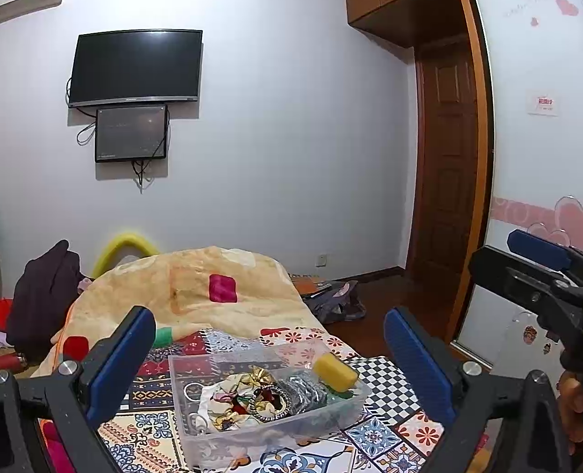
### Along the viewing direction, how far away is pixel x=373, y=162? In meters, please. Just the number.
2.018

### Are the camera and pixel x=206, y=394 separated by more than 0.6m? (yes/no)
no

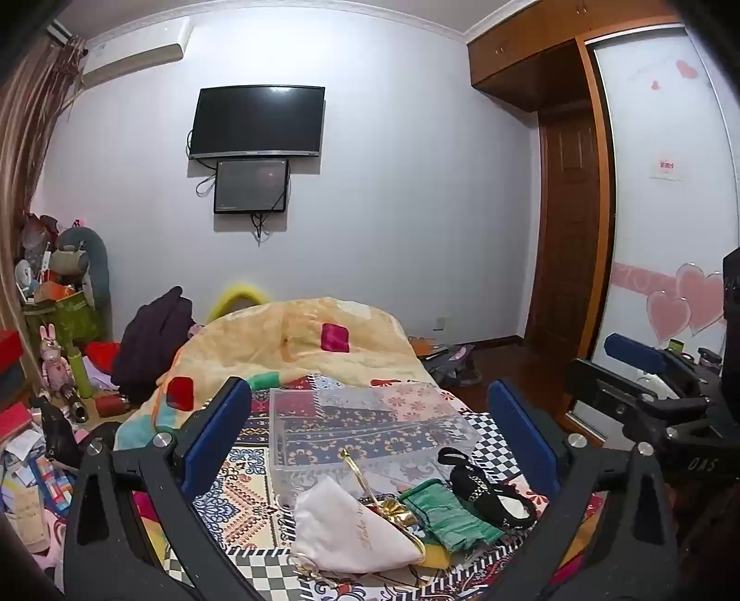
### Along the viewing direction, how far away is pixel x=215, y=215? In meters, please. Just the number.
1.336

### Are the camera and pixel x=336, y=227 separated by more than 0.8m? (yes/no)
yes

